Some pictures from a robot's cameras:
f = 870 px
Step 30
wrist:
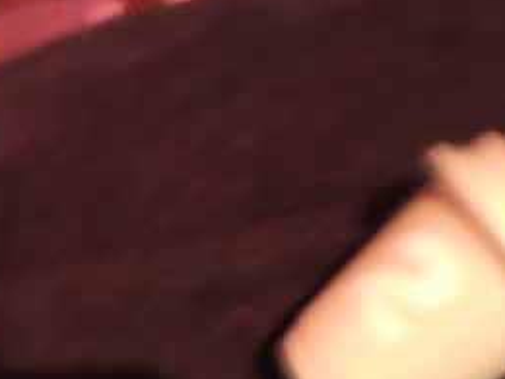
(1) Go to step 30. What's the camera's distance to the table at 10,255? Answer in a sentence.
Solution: That's 17 centimetres.
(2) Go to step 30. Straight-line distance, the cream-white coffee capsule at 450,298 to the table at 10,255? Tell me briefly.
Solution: About 9 centimetres, straight-line.
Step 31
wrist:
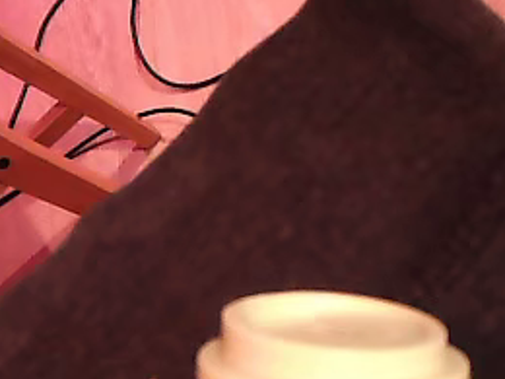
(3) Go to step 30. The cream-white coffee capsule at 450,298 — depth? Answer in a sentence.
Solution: I'd estimate 12 centimetres.
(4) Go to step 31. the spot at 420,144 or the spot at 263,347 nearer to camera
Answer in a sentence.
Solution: It's the spot at 263,347.
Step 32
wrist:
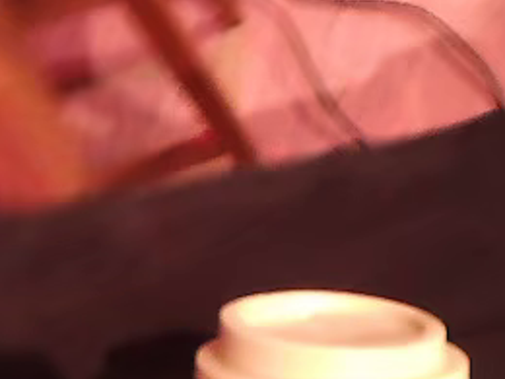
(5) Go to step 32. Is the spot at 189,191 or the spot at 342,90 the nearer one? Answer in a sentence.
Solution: The spot at 189,191 is in front.
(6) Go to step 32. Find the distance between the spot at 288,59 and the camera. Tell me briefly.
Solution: 117 centimetres from the camera.
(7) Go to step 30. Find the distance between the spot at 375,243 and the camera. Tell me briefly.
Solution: Somewhere near 13 centimetres.
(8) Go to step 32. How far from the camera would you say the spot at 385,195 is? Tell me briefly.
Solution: About 23 centimetres from the camera.
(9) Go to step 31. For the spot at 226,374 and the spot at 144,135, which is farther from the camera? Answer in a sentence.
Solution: The spot at 144,135 is further.
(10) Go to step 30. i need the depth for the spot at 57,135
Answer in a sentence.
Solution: It's about 18 centimetres away.
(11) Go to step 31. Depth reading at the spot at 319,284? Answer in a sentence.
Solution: Its depth is about 14 centimetres.
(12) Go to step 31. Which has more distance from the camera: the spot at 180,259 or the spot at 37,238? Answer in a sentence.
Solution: The spot at 37,238 is farther.
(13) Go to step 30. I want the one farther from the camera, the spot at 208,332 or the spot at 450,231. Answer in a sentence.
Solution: It's the spot at 208,332.
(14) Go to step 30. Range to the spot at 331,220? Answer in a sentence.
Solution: It's roughly 15 centimetres from the lens.
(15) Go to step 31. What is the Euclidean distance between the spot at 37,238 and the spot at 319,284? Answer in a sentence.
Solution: They're about 113 centimetres apart.
